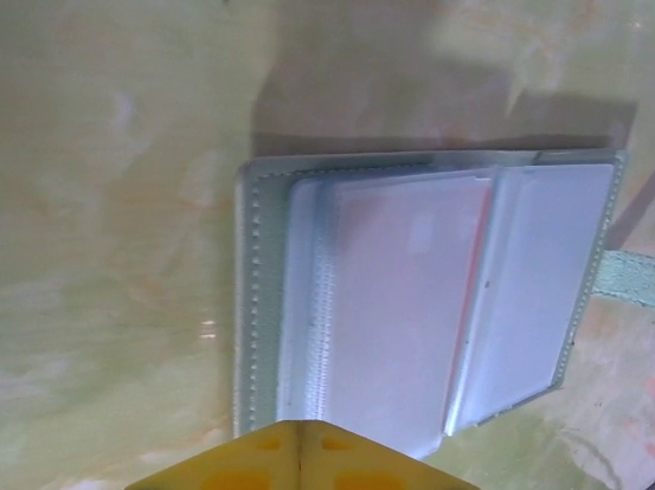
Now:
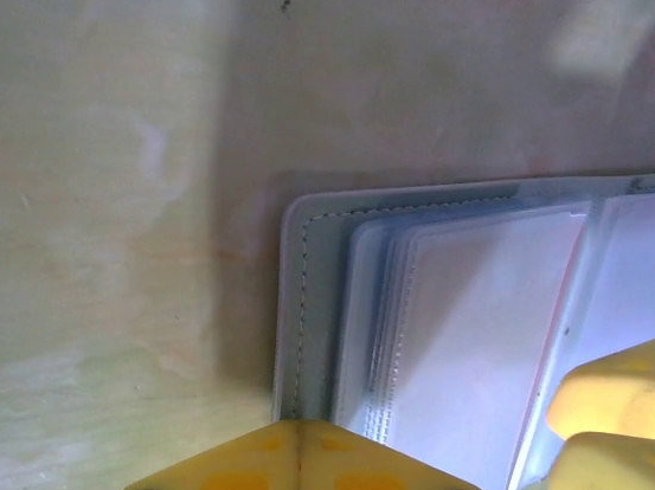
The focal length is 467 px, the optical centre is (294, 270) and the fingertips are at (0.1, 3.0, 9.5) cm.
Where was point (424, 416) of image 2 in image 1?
[360, 350]
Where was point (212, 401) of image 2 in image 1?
[176, 330]
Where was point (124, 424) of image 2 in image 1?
[101, 346]
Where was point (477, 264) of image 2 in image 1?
[397, 217]
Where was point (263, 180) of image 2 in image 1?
[216, 142]
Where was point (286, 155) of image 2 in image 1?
[234, 122]
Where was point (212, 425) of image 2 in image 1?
[177, 351]
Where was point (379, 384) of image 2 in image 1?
[319, 317]
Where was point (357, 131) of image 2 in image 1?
[292, 105]
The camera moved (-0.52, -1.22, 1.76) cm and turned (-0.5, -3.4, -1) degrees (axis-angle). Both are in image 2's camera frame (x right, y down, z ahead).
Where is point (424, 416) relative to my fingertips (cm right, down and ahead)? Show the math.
Match in image 1: (360, 350)
Lens distortion: small
Corrected for the turn = (360, 350) rotated by (0.5, 3.4, 1) degrees = (387, 348)
Parallax in y = 348 - 416 = -68 px
Pixels from centre = 348 - 270 = 78 px
Depth = (focal length · move down - pixels from centre · move ahead) / parallax = (467 · (-1.22) - 78 · 1.76) / (-68) = (-569.74 - 137.28) / (-68) = -707.02 / (-68) = 10.4 cm
Right of the camera = (x - centre x) · depth / focal length = (424 - 294) · 10.4 / 467 = 2.9 cm
Down from the camera = (y - centre y) · depth / focal length = (416 - 270) · 10.4 / 467 = 3.3 cm
From the fingertips = (right, down, depth) - fingertips = (2.9, 3.3, 10.4) - (0.1, 3.0, 9.5) = (2.8, 0.3, 0.9) cm
Would closing now pinch that exact spot? maybe
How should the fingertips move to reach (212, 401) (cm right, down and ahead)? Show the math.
Match in image 1: (176, 330)
Lens distortion: small
Corrected for the turn = (176, 330) rotated by (0.5, 3.4, 1) degrees = (204, 323)
Parallax in y = 323 - 401 = -78 px
Pixels from centre = 323 - 270 = 53 px
Depth = (focal length · move down - pixels from centre · move ahead) / parallax = (467 · (-1.22) - 53 · 1.76) / (-78) = (-569.74 - 93.28) / (-78) = -663.02 / (-78) = 8.5 cm
Right of the camera = (x - centre x) · depth / focal length = (212 - 294) · 8.5 / 467 = -1.5 cm
Down from the camera = (y - centre y) · depth / focal length = (401 - 270) · 8.5 / 467 = 2.4 cm
From the fingertips = (right, down, depth) - fingertips = (-1.5, 2.4, 8.5) - (0.1, 3.0, 9.5) = (-1.6, -0.6, -1.0) cm
Would closing now pinch that exact spot? maybe
